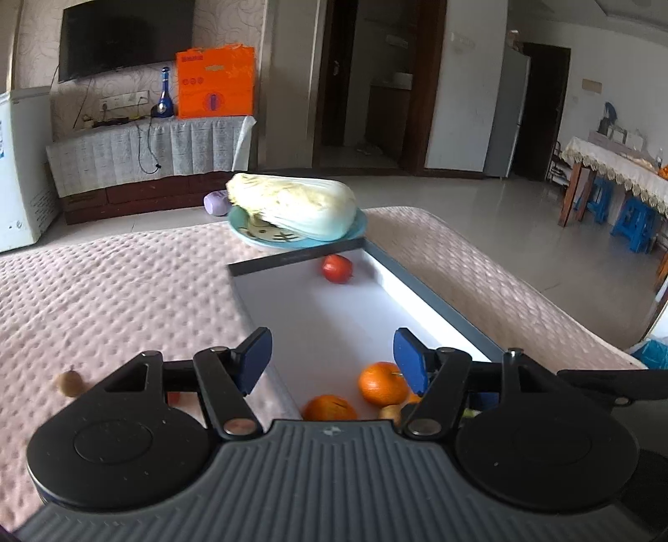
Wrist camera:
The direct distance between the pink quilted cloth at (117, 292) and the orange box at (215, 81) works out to 1.43 m.
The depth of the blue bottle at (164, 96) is 1.46 m.
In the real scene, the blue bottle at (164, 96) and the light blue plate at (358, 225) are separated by 1.72 m, point to point.
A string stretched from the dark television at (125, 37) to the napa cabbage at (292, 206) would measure 1.92 m.
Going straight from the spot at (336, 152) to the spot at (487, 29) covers 1.99 m.
